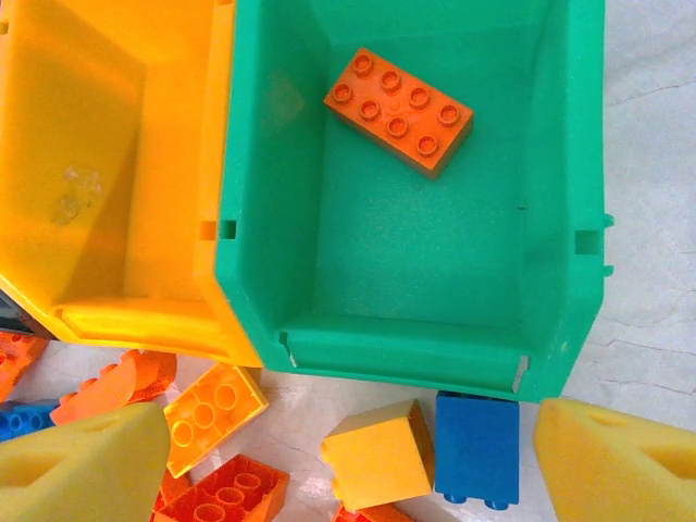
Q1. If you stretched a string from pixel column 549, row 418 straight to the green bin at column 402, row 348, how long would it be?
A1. approx 0.078 meters

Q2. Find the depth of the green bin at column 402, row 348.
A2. Around 0.162 meters.

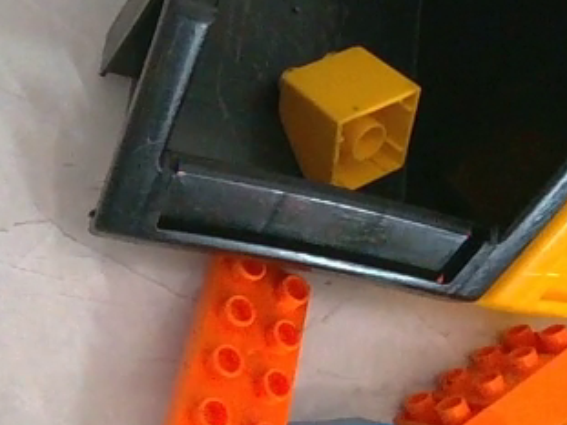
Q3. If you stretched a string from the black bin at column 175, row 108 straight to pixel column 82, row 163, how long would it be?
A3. approx 0.061 meters

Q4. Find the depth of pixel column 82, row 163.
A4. Around 0.207 meters.

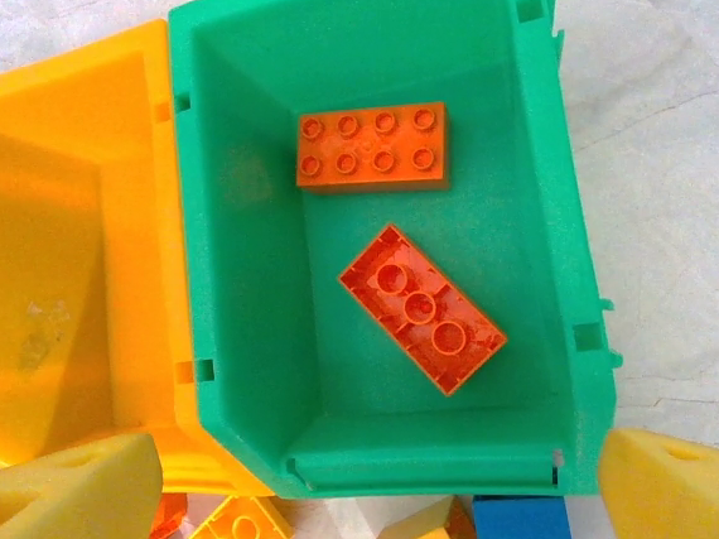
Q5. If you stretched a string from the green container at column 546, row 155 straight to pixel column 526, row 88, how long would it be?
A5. approx 0.019 meters

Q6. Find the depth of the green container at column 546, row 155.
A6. Around 0.129 meters.

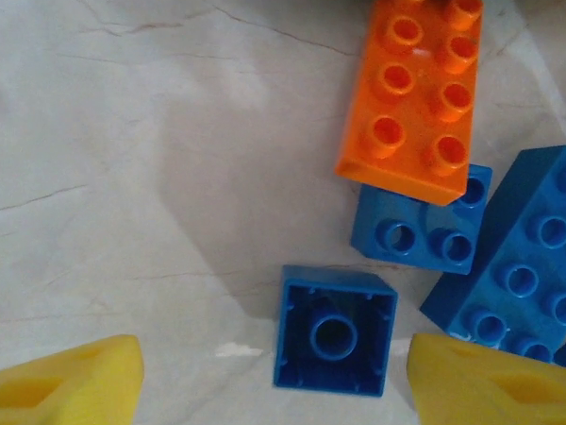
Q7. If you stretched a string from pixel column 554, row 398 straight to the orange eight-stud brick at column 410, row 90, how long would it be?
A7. approx 0.070 meters

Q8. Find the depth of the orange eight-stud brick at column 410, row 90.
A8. Around 0.093 meters.

